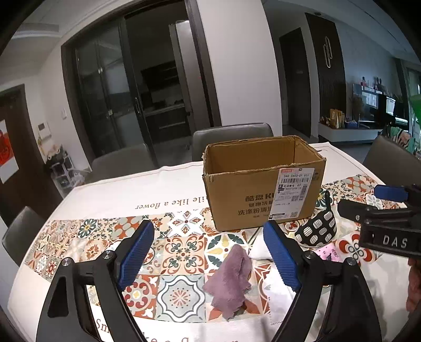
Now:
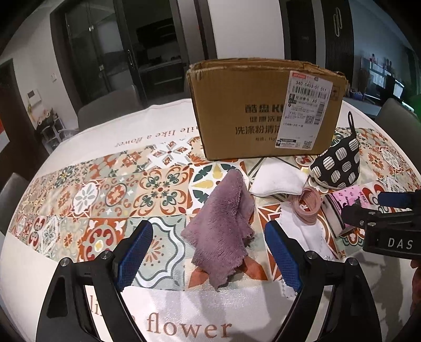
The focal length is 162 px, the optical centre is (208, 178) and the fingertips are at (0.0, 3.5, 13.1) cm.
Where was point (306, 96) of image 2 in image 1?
[292, 183]
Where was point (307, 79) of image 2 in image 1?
[293, 171]
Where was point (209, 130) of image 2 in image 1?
[218, 213]
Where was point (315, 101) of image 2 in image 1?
[299, 185]
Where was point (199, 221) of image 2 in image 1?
[214, 277]
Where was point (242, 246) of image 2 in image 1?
[243, 293]
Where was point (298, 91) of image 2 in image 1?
[285, 181]
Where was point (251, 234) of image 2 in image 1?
[249, 286]
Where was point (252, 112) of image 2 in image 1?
[250, 200]
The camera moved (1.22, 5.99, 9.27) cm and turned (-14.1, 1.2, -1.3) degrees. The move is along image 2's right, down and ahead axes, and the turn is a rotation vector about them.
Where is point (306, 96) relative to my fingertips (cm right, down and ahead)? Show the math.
Match in image 1: (292, 183)
Lens distortion: too large to triangulate
Depth by eye ≈ 17.1 cm
Right of the camera ≈ 13.4 cm
Down from the camera ≈ -11.4 cm
Offset = (right, down, depth) - fingertips = (13.4, -11.4, 17.1) - (0.0, 3.5, 13.1) = (13.4, -14.9, 4.0) cm
Is that point where the fingertips would close? no
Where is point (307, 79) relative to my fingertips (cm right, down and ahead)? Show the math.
Match in image 1: (293, 171)
Lens distortion: too large to triangulate
Depth by eye ≈ 15.3 cm
Right of the camera ≈ 13.0 cm
Down from the camera ≈ -13.1 cm
Offset = (right, down, depth) - fingertips = (13.0, -13.1, 15.3) - (0.0, 3.5, 13.1) = (13.0, -16.6, 2.2) cm
Is that point where the fingertips would close? no
